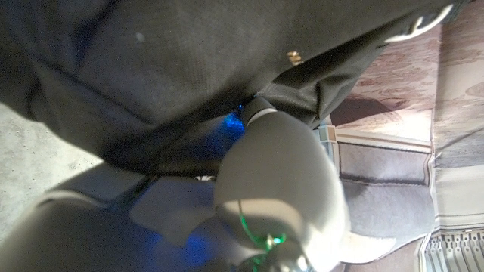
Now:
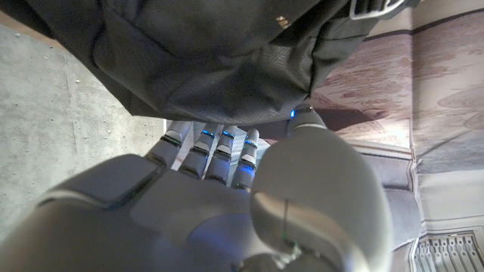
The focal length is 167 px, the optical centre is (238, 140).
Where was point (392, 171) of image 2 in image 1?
[408, 166]
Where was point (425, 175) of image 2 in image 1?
[443, 170]
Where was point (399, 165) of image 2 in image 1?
[417, 159]
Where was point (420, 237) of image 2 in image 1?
[432, 233]
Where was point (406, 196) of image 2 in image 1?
[421, 191]
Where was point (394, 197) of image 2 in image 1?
[408, 192]
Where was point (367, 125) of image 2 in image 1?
[385, 117]
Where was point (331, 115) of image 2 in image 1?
[346, 105]
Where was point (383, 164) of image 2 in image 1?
[399, 158]
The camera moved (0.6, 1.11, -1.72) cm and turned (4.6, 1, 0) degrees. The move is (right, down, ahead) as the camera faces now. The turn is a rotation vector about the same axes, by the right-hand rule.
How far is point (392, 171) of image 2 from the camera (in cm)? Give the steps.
In image 1: (408, 166)
Lens distortion: small
With the camera's turn undone = (408, 166) rotated by (-4.6, -1, 0) degrees = (405, 179)
Disparity in x = 405 - 392 = 13 px
Pixels from centre = 405 - 238 = 167 px
Depth = (focal length × move right - pixels from centre × move ahead) / disparity = (167 × 0.6 - 167 × (-1.72)) / 13 = (100.2 - (-287.24)) / 13 = 387.44 / 13 = 29.8 cm
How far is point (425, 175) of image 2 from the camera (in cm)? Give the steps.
In image 1: (443, 170)
Lens distortion: small
With the camera's turn undone = (443, 170) rotated by (-4.6, -1, 0) degrees = (439, 183)
Disparity in x = 439 - 425 = 14 px
Pixels from centre = 439 - 238 = 201 px
Depth = (focal length × move right - pixels from centre × move ahead) / disparity = (167 × 0.6 - 201 × (-1.72)) / 14 = (100.2 - (-345.72)) / 14 = 445.92 / 14 = 31.9 cm
